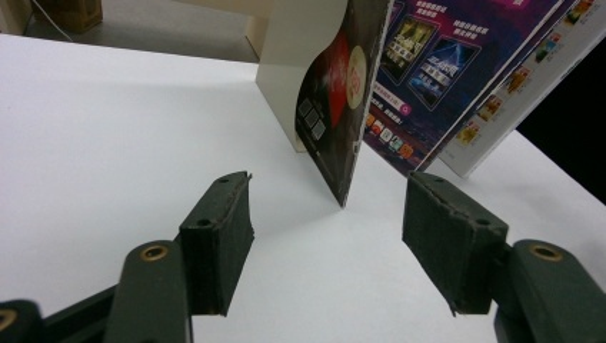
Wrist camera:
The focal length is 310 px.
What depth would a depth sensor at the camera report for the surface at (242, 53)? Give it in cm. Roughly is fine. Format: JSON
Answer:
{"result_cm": 192}
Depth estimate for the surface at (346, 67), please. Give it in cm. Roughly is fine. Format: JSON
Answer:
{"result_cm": 24}
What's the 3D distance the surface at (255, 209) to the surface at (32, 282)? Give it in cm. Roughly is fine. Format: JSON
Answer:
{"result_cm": 14}
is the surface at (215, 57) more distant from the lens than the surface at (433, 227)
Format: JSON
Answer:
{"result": true}
